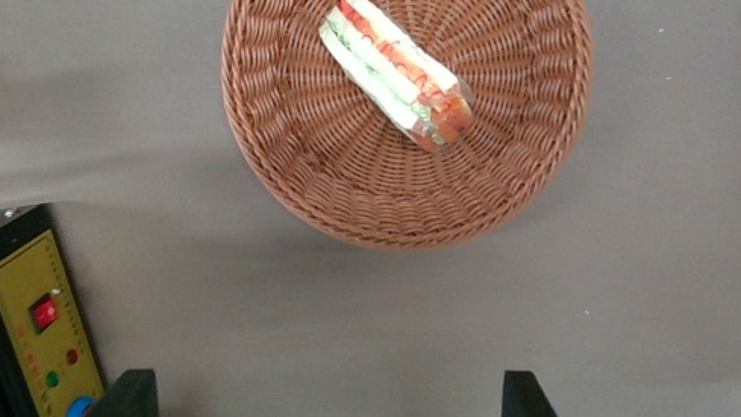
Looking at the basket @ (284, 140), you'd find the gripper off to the right in this shot.
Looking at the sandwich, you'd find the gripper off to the left in this shot.
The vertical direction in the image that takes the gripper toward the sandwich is up.
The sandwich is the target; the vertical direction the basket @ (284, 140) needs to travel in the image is up.
